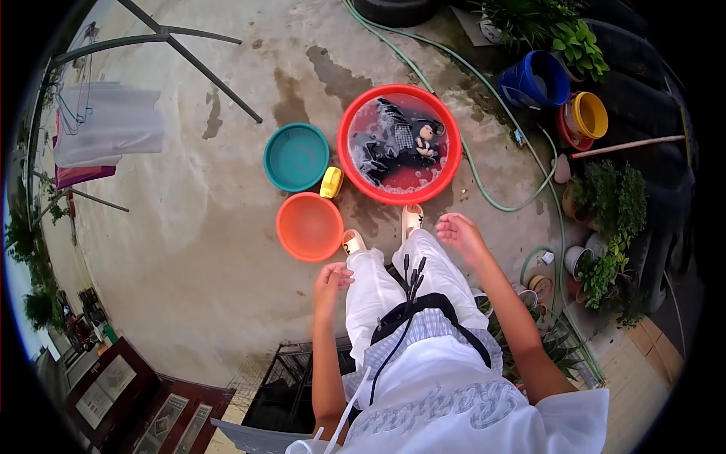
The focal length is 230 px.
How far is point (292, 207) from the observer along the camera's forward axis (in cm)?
115.6

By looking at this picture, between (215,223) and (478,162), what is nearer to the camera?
(478,162)

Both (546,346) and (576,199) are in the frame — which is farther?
(576,199)

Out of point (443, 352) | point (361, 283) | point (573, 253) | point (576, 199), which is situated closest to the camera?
point (443, 352)

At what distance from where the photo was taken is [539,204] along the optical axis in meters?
1.12

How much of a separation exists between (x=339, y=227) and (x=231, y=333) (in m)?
1.34

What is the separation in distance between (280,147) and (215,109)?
59.2cm

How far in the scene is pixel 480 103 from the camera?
108.3cm

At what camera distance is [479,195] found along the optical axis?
46.39 inches

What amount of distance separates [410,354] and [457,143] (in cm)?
94.5

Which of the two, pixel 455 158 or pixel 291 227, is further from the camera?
pixel 291 227

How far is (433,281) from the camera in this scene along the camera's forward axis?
59.0 centimetres

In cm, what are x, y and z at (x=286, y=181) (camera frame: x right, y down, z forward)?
(-36.5, -21.9, 113.2)

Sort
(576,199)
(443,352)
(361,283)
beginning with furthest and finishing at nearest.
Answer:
(576,199), (361,283), (443,352)

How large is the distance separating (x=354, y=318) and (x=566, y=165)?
1.55 metres

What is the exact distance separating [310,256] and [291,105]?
34.55 inches

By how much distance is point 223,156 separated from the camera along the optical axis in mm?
1266

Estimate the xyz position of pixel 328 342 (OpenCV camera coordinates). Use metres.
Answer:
(-0.055, 0.215, 0.384)

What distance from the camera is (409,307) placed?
469mm

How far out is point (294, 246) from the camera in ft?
4.06

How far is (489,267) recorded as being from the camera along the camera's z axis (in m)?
0.36

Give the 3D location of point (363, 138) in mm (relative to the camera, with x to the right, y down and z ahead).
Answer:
(25, -412, 1068)

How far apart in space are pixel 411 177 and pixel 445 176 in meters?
0.17
